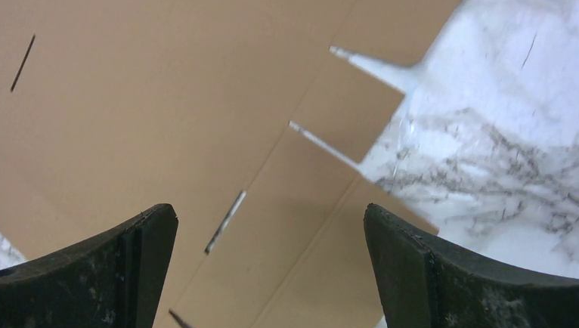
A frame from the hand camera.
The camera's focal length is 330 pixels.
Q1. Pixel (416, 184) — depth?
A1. 21.7cm

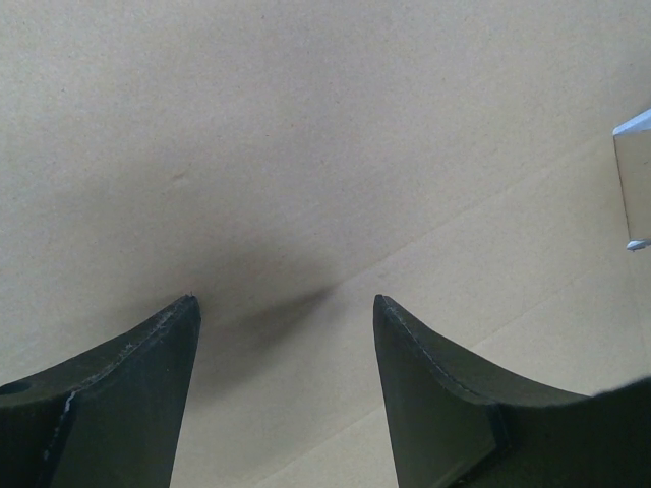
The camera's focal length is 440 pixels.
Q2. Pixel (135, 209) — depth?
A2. 13.7cm

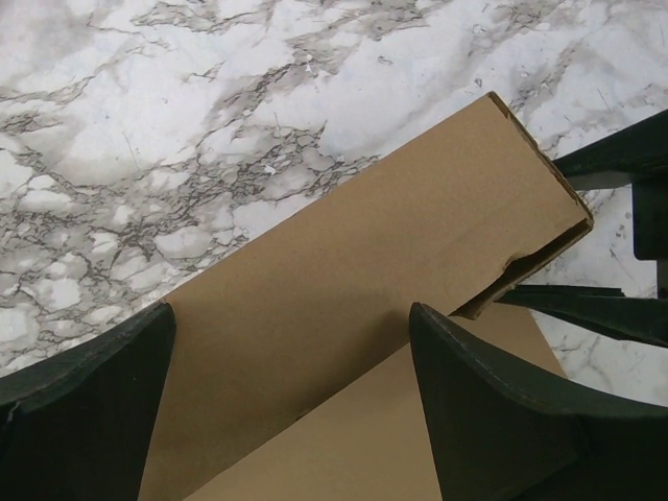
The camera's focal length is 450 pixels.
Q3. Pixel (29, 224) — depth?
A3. 31.0cm

